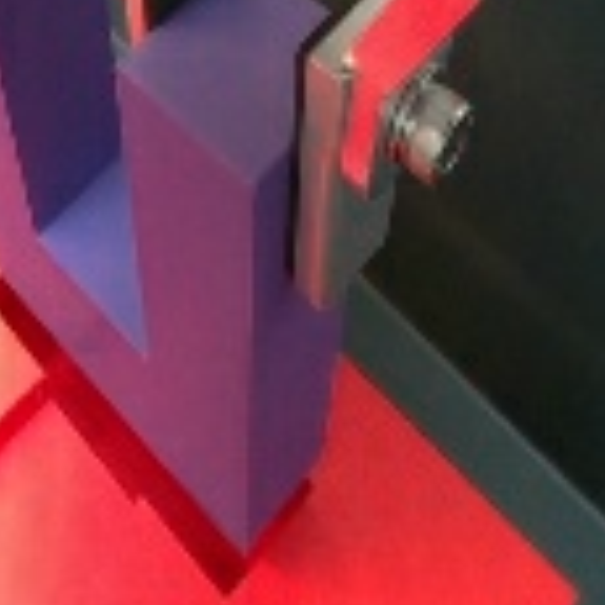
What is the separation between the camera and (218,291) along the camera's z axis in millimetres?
154

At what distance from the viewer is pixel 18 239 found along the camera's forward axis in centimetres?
22.2

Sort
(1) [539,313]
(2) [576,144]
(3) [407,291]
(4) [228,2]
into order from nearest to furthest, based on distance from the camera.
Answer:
1. (4) [228,2]
2. (2) [576,144]
3. (1) [539,313]
4. (3) [407,291]

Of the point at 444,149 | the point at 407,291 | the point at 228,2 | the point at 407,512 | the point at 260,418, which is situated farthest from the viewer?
the point at 407,291

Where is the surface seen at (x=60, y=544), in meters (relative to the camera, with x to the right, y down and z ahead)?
(-0.065, 0.049, 0.214)

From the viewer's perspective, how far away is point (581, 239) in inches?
10.37

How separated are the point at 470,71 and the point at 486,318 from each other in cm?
6.4

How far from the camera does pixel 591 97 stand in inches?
9.83

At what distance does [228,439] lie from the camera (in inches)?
7.19

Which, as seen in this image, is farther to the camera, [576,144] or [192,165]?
[576,144]

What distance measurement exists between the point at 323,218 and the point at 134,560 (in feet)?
0.329

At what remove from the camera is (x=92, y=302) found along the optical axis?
0.679 feet

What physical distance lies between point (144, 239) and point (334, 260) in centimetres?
4.2

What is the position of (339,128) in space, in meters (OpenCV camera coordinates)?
(0.005, -0.019, 0.125)

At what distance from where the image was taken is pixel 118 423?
247 mm

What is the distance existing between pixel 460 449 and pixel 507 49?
10.1 centimetres

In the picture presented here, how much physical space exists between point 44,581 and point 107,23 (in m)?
0.109

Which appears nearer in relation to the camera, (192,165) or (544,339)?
(192,165)

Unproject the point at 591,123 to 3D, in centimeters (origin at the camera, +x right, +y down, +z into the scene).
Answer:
(8.4, -3.9, 25.2)

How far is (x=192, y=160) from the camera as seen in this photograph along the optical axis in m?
0.139

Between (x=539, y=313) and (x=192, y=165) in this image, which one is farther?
(x=539, y=313)

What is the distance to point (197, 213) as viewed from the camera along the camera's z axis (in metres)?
0.145

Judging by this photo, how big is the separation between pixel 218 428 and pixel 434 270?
13.5 centimetres
